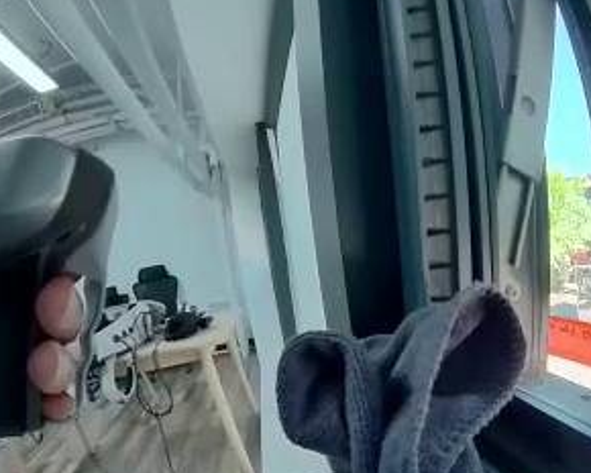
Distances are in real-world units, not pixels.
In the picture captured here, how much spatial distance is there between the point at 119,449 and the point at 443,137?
8.392 ft

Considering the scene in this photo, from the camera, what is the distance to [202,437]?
1.799 m

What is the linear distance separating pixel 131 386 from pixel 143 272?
8.548ft

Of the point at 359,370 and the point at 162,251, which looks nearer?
the point at 359,370

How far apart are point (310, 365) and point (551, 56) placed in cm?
21.4

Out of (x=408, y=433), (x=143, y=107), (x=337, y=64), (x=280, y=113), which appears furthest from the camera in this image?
(x=143, y=107)

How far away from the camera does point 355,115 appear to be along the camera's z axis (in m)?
0.156

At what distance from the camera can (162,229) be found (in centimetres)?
365.7

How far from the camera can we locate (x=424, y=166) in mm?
127

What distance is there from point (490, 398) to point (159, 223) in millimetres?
3929

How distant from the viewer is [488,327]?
81mm

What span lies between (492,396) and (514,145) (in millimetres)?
128

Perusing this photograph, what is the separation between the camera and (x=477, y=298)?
8.2 cm

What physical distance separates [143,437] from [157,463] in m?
0.406

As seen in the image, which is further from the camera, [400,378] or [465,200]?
[465,200]

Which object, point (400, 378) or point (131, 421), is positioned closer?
point (400, 378)

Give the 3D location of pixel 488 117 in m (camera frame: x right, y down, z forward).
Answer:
(0.083, -0.061, 0.127)

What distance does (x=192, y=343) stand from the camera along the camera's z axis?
1255mm

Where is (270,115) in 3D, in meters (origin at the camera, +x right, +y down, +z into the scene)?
(-0.149, -0.639, 1.719)

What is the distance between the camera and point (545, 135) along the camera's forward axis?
0.448ft

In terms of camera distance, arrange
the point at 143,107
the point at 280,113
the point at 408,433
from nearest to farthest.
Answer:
the point at 408,433
the point at 280,113
the point at 143,107

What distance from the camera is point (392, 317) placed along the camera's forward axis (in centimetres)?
14.6

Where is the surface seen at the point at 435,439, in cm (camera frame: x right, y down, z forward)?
(3.8, 5.8, 7.0)
